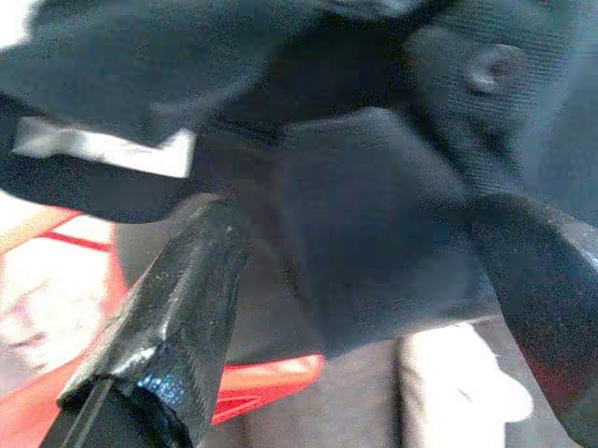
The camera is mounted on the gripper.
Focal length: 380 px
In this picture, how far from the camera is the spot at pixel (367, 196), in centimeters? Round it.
10 centimeters.
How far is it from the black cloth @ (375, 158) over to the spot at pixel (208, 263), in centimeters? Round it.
5 centimeters.
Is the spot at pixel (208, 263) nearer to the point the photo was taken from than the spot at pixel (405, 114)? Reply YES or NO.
YES.
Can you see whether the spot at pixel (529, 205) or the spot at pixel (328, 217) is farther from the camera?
The spot at pixel (328, 217).
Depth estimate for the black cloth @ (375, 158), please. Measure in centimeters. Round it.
10 centimeters.
